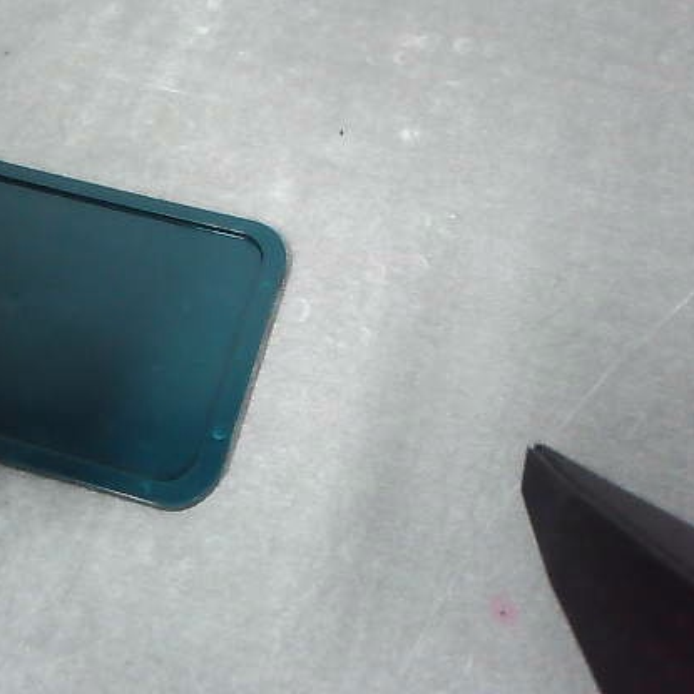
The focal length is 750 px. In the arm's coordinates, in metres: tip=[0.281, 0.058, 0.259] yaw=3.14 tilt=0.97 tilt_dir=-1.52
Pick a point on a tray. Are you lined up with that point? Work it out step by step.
Tray: pixel (15, 310)
Spot straight below the gripper: (280, 675)
Offset right in the image ≈ -0.136 m
Offset up in the image ≈ 0.170 m
Image right, in the arm's axes = (cos(yaw), sin(yaw)) = (cos(3.14), sin(3.14)) = (-1.000, 0.002)
Image up, in the arm's axes = (-sin(yaw), cos(yaw)) = (-0.002, -1.000)
Move = offset right · image right + offset up · image up = -0.136 · (-1.000, 0.002) + 0.170 · (-0.002, -1.000) = (0.136, -0.170) m
New position = tip + move = (0.281, 0.058) + (0.136, -0.170) = (0.417, -0.112) m
Distance to move = √(0.136² + (-0.170)²) = 0.218 m
Lined up (within 0.02 m)? 0.218 ≥ 0.02, so no
